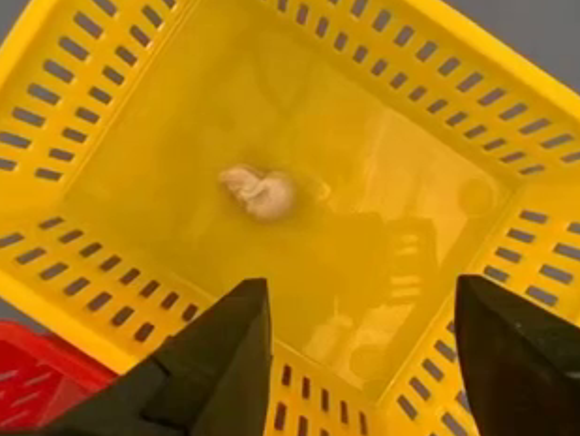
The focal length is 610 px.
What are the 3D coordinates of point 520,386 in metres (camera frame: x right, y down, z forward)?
(0.030, 0.022, 0.079)

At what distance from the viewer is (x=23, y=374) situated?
6.79 inches

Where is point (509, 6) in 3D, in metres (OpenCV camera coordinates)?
(0.075, -0.072, 0.205)

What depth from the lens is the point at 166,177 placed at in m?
0.197

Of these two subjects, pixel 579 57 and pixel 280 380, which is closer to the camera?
pixel 280 380

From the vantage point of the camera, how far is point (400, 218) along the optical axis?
7.87 inches

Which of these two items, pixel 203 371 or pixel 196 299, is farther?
pixel 196 299

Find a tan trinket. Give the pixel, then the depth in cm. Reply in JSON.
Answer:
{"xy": [258, 192], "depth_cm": 18.6}

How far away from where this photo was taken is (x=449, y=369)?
0.180 m

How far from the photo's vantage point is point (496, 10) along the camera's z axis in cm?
20.5

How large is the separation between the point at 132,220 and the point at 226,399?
13.4 cm

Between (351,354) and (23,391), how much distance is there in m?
0.101

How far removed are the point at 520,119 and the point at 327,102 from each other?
6.3cm

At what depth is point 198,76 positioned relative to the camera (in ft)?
0.643

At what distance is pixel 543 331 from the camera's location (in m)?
0.079

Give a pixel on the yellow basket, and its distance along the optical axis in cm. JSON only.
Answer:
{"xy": [267, 156], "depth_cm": 19.8}

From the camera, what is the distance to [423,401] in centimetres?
18.2

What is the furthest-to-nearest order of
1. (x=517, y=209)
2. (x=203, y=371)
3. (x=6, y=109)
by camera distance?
(x=517, y=209) > (x=6, y=109) > (x=203, y=371)

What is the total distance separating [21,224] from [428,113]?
0.124m
